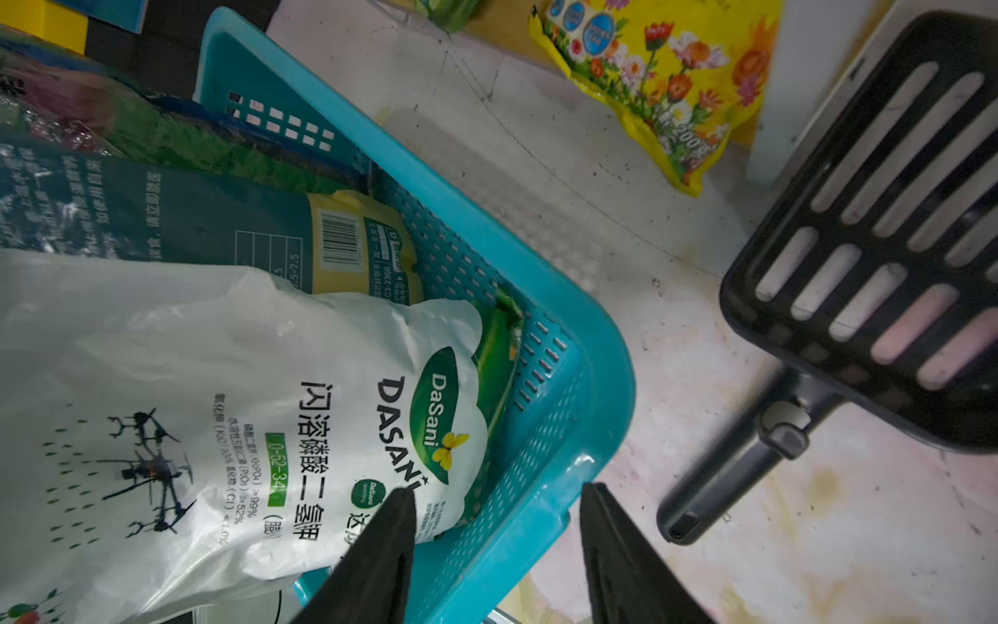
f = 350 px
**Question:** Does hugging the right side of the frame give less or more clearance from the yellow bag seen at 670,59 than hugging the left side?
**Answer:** less

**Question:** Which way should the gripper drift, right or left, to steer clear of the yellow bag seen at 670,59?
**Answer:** left

